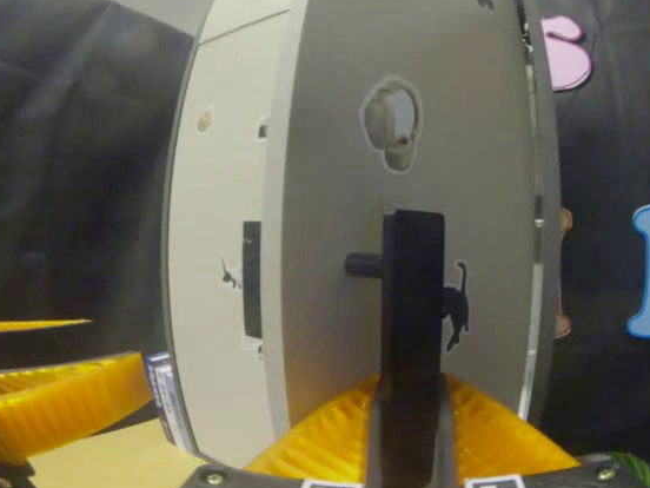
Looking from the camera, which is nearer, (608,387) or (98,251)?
(608,387)

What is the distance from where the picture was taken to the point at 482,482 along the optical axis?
6.7 cm

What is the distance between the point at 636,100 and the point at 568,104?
13.5 centimetres

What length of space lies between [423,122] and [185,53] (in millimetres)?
1338

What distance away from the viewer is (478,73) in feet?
0.719

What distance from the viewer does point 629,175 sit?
1.532 feet

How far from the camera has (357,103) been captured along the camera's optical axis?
0.161m

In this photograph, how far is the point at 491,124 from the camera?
22.7 centimetres

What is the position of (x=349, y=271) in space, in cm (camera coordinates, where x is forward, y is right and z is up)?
(15.4, 1.0, -1.3)

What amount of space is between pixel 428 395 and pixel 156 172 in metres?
1.145

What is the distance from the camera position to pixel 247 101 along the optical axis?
439 mm

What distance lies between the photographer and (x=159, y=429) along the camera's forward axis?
72.6 centimetres

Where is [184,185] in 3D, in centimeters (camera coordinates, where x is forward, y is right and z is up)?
(50.3, -20.3, 8.9)

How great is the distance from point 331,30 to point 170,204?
44.2 centimetres

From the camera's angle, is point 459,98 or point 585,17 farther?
point 585,17

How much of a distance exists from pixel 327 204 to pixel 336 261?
2.6cm

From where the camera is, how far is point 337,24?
0.153 meters

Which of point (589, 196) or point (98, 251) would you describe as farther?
point (98, 251)

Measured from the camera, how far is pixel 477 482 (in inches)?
2.67

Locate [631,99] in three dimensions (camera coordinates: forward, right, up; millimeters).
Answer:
(448, 527, 289)

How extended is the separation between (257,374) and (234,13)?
0.591 meters

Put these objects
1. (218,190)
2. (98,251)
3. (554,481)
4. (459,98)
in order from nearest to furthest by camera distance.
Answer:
1. (554,481)
2. (459,98)
3. (218,190)
4. (98,251)

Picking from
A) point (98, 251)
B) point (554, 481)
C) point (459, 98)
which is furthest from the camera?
point (98, 251)
